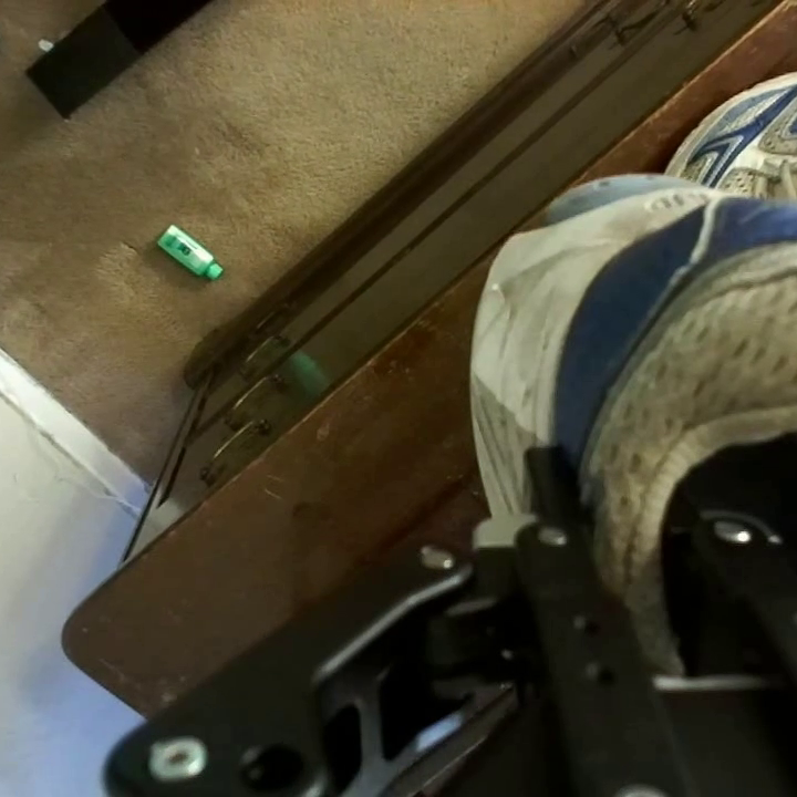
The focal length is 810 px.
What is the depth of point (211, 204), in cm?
123.4
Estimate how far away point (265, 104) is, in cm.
120.4
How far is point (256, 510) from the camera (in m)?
0.57
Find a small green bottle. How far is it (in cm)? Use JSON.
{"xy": [188, 254], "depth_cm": 123.3}
